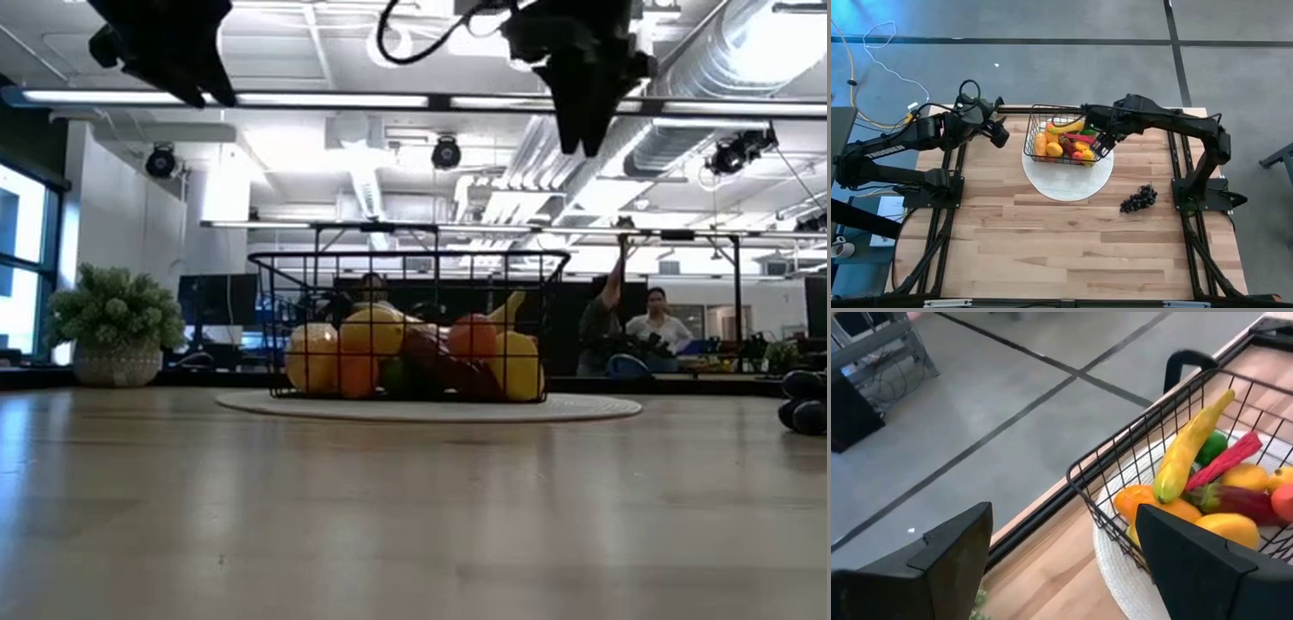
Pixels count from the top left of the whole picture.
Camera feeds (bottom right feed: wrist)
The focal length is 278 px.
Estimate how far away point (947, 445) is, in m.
2.070
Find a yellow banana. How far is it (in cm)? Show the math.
Location: (1189, 450)
Edge pixels: (1176, 435), (1200, 448)
Size in pixels = sqrt((1200 - 1176)^2 + (448 - 435)^2) = 27 px
Actual size: about 3.7 cm
Depth = focal length * actual size / size in pixels = 278 * 3.7 / 27 = 38.1 cm
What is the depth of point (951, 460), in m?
1.960
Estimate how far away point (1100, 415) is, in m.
1.868
